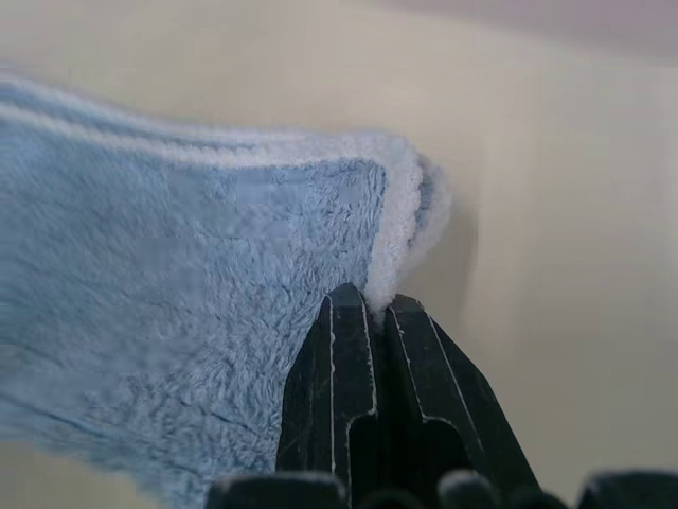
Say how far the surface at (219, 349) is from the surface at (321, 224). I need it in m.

0.041

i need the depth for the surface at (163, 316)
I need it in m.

0.102

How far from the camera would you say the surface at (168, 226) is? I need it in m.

0.116

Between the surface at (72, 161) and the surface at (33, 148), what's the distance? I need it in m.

0.014

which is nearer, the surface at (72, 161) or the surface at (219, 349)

surface at (219, 349)

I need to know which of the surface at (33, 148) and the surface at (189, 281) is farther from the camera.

surface at (33, 148)

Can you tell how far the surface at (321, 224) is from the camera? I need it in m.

0.112

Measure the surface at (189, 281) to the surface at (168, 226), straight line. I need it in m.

0.019

